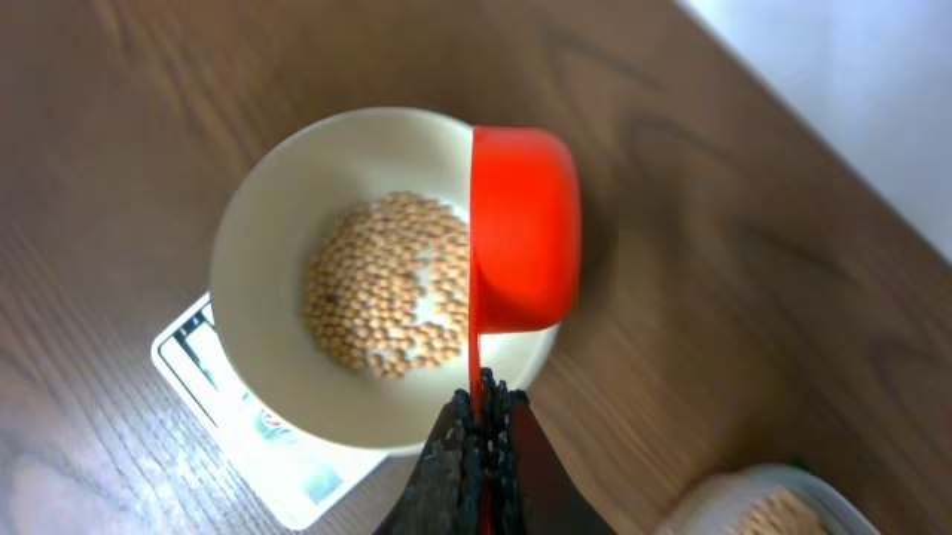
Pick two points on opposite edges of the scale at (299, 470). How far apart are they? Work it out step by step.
Physical size ≈ 15.3 cm
Edge pixels: (169, 325), (340, 497)
Size in the image = √((340 − 169)² + (497 − 325)²) = 243 px
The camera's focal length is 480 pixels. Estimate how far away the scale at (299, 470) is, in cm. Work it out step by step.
Depth = focal length × physical size ÷ size in the image = 480 × 15.3 ÷ 243 = 30.2 cm
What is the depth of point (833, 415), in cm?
33.5
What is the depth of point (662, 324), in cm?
33.9
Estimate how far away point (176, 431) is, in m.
0.310
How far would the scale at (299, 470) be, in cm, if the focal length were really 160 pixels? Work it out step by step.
Depth = focal length × physical size ÷ size in the image = 160 × 15.3 ÷ 243 = 10.1 cm
